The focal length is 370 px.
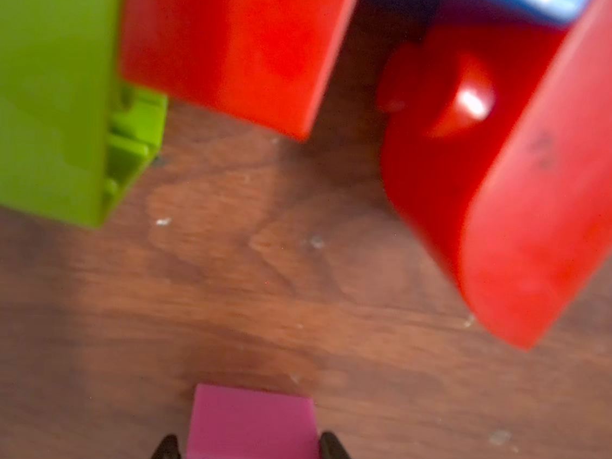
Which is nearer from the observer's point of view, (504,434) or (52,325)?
(52,325)

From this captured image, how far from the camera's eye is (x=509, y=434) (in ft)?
0.394

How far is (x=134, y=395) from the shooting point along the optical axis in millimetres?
95

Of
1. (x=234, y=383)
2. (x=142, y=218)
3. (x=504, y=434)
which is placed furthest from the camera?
(x=504, y=434)

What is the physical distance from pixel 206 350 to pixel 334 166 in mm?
54

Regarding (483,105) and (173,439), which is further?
(173,439)

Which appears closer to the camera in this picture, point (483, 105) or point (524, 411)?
point (483, 105)

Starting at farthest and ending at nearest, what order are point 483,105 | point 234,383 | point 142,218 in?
1. point 234,383
2. point 142,218
3. point 483,105

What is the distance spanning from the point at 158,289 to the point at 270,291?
0.086ft

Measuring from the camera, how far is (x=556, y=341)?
4.06 inches

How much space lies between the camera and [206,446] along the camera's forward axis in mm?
78

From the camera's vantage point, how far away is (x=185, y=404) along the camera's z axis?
0.098 metres

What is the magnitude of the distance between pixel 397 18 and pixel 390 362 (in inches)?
2.92

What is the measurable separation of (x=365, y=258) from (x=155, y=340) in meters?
0.055

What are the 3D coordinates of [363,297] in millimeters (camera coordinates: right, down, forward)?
(13, 15, 88)

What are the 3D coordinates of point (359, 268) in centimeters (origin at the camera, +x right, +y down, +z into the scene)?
(1.1, 0.8, 8.5)

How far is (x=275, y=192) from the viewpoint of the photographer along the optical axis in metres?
0.074

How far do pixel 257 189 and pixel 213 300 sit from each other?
2.8 centimetres

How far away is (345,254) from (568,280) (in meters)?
0.038

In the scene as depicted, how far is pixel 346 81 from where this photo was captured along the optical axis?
0.067 m

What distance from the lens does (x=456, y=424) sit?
0.375 ft

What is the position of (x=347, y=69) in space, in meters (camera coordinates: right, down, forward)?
(0.007, -0.026, 0.066)

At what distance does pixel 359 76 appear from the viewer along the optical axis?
6.7 cm
